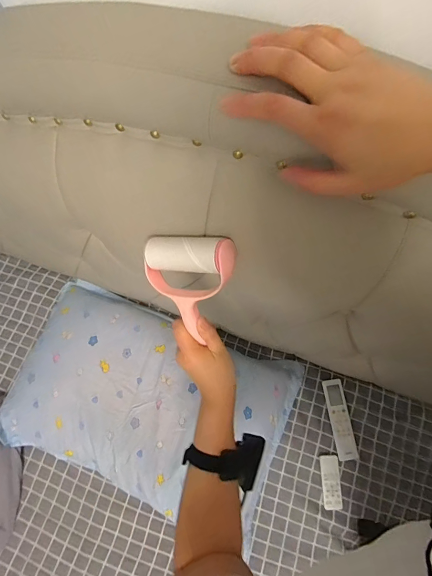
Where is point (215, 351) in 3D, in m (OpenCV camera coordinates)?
(-0.001, 0.083, 0.443)

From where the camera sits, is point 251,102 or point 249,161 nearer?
point 251,102

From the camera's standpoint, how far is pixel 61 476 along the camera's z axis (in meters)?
0.868

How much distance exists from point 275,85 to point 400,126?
0.095m

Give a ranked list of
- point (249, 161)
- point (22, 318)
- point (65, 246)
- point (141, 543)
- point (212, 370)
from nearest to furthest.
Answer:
point (249, 161) < point (212, 370) < point (65, 246) < point (141, 543) < point (22, 318)

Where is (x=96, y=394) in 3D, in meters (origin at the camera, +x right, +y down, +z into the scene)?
(-0.305, 0.271, 0.856)

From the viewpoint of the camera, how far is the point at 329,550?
2.603 feet

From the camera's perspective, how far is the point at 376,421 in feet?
2.870

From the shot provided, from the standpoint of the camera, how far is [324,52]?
0.795 feet

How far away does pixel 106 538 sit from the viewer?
2.681 feet

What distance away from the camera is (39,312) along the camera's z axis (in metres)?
1.021

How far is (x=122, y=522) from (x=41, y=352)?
0.472 meters

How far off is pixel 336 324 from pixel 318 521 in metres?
0.584

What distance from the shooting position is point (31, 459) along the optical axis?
34.81 inches

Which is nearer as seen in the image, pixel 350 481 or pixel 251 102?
pixel 251 102

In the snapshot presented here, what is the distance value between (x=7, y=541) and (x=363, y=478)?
0.880 m

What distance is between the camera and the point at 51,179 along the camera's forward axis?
1.460ft

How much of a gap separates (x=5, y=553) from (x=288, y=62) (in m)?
1.119

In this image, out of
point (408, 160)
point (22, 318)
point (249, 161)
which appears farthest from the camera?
point (22, 318)

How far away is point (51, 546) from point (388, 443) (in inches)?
34.25

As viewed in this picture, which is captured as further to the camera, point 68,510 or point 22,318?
point 22,318

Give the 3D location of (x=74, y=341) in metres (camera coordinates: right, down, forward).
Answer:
(-0.374, 0.141, 0.888)

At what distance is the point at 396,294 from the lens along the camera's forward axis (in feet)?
1.412
